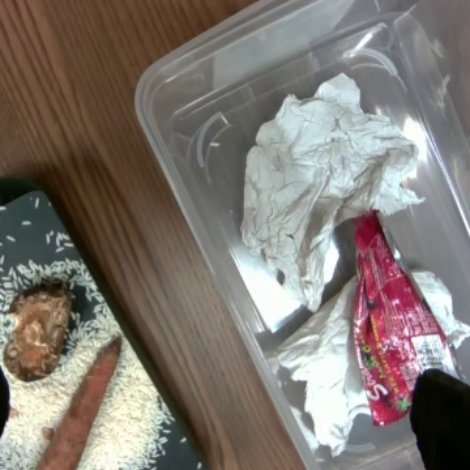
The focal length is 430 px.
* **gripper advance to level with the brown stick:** 145 mm.
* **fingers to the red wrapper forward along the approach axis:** 143 mm.
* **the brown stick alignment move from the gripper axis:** 81 mm left and 151 mm down.
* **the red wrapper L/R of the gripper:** Right.
